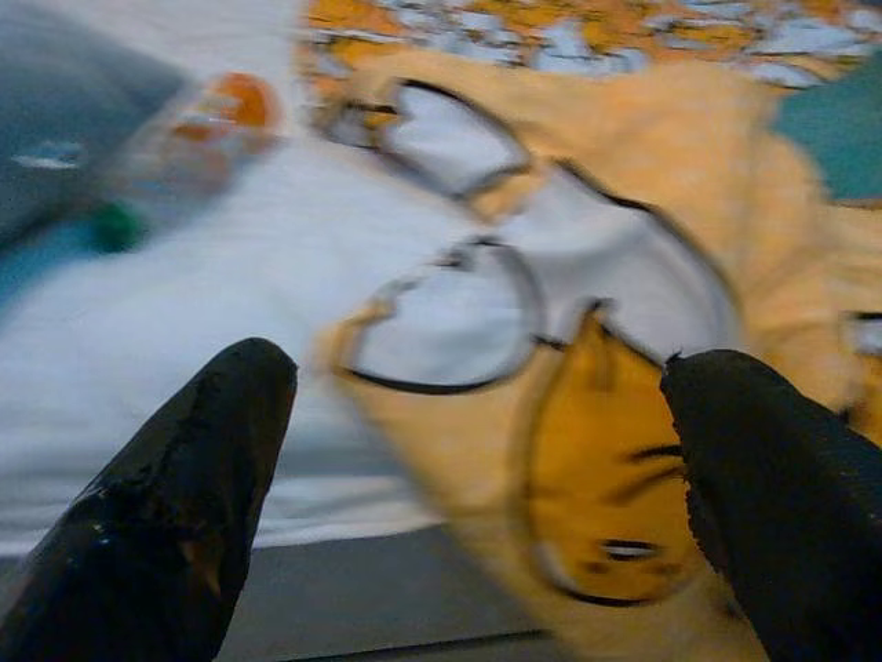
Input: Report x, y, z in cm for the bottle, relative to the camera, with axes x forward, y left, z up.
Output: (38.1, 17.1, 11.8)
